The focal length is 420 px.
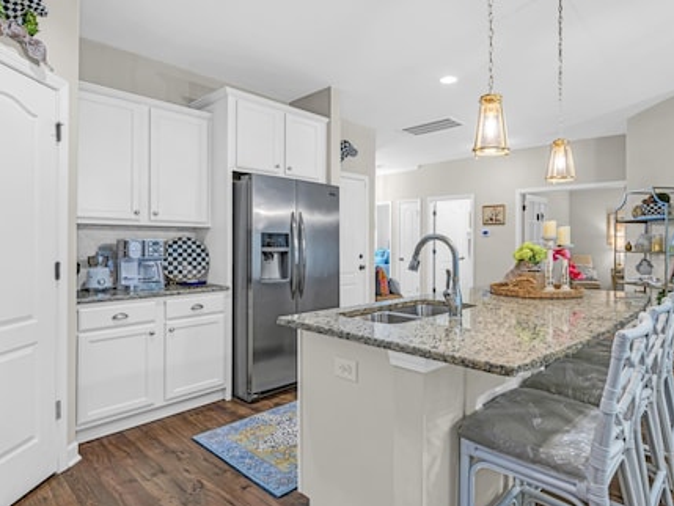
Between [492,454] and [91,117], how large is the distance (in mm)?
3091

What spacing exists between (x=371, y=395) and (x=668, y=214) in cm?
373

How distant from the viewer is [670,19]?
8.10 ft

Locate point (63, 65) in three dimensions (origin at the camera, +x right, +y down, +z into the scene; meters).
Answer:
(-1.44, -1.02, 2.44)

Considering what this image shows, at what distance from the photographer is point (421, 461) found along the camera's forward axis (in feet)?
4.59

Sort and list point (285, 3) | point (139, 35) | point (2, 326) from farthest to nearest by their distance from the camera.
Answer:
point (139, 35)
point (285, 3)
point (2, 326)

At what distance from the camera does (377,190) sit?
8675 millimetres

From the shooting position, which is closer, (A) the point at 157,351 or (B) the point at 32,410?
(B) the point at 32,410

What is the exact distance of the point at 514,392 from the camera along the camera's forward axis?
5.43 feet

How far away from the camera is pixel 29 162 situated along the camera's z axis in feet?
7.29

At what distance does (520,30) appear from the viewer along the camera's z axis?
9.00ft

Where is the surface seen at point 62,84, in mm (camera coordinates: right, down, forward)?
(-1422, -896, 2398)

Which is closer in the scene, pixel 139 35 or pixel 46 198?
pixel 46 198

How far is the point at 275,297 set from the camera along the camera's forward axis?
11.3 feet

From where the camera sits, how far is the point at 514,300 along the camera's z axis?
2.24 metres

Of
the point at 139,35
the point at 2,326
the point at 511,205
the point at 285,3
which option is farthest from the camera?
the point at 511,205

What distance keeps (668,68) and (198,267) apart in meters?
4.24

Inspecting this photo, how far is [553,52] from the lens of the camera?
3025 mm

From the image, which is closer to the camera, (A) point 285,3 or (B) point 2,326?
(B) point 2,326

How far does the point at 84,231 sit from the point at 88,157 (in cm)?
56

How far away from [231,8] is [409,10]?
1121 mm

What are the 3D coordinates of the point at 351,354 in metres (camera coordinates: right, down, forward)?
(0.07, 0.39, 1.66)

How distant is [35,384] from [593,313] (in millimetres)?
2700
